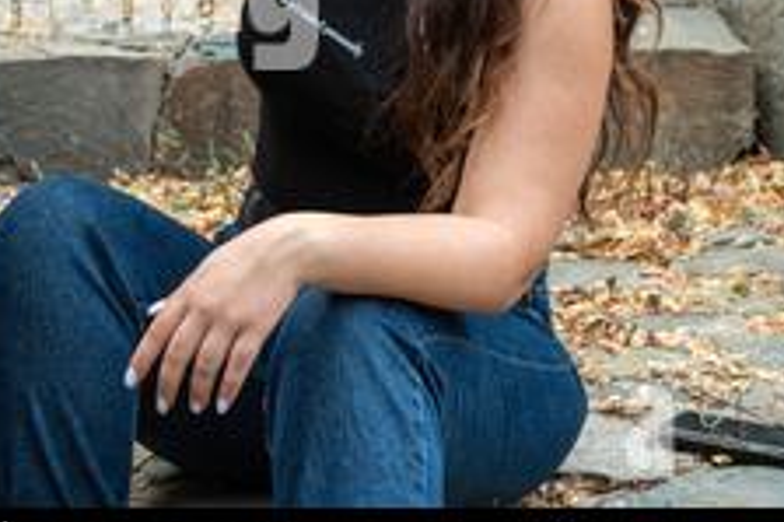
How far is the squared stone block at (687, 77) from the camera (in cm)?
508.2
